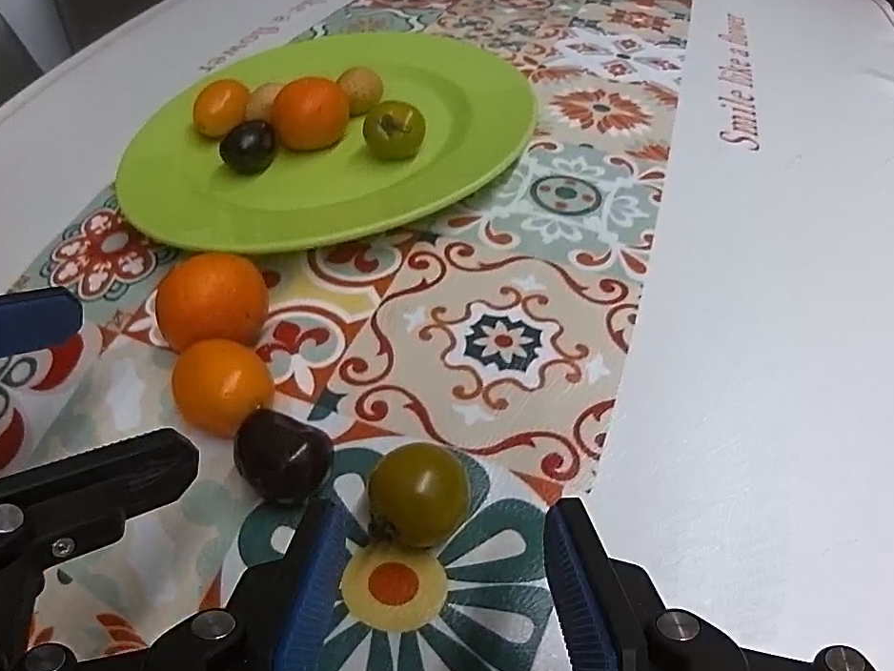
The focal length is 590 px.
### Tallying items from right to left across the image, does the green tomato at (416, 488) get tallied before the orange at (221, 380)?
yes

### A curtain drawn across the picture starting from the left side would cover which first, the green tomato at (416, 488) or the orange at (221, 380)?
the orange

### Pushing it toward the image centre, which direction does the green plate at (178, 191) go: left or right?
right

